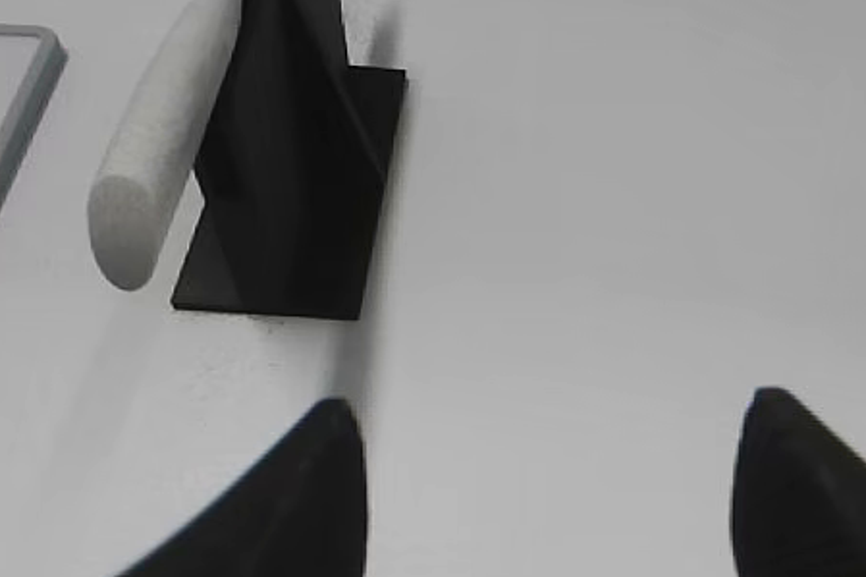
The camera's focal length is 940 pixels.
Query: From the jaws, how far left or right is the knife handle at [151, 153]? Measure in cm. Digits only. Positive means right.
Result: -10.8
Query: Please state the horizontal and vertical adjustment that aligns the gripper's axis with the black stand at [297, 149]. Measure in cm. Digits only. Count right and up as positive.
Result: [-10.3, -4.5]
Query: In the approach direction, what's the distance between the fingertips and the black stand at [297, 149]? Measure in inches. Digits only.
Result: 11.3
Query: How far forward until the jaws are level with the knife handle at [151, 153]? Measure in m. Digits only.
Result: 0.156
